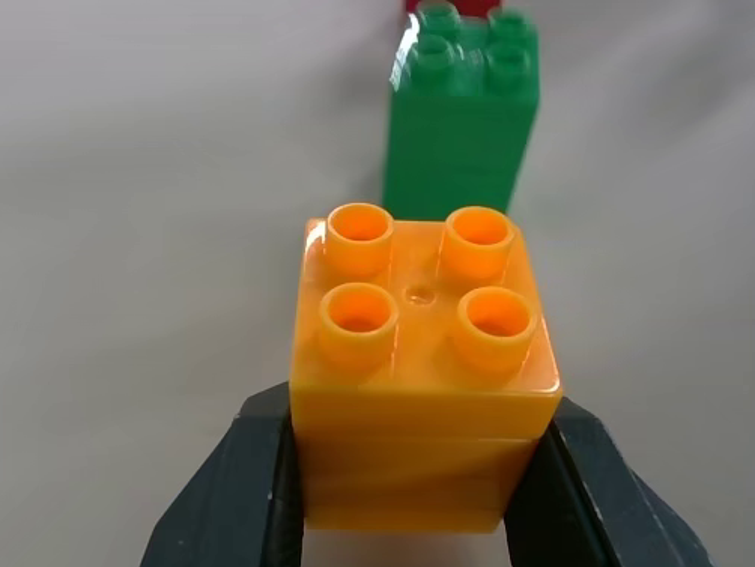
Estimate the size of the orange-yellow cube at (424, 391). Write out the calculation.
Physical size: about 4.6 cm
Edge pixels: (420, 527), (431, 221)
Size in the image = sqrt((431 - 420)^2 + (527 - 221)^2) = 306 px
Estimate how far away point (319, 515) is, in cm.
8.7
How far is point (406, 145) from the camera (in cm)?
13.3
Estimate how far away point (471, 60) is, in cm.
12.9
